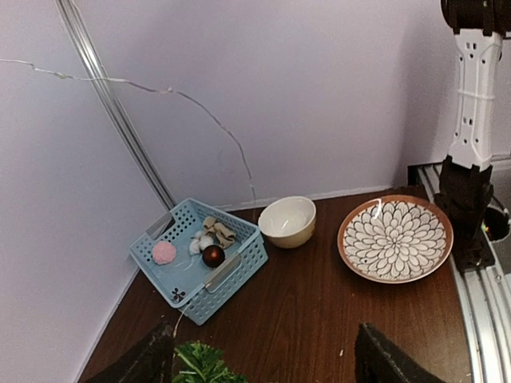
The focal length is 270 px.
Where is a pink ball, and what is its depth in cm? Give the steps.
Position in the image: (164, 250)
Edge pixels: (152, 252), (176, 252)
Size in the image = 176 - 152 = 24 px
Real size ≈ 5.8 cm
Distance from the camera = focal length * real size / size in the image = 270 * 5.8 / 24 = 65.2 cm
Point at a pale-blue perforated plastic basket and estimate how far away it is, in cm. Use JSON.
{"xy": [194, 294], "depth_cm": 40.3}
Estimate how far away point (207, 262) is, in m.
0.539
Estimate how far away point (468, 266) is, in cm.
33.3
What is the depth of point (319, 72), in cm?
51.8
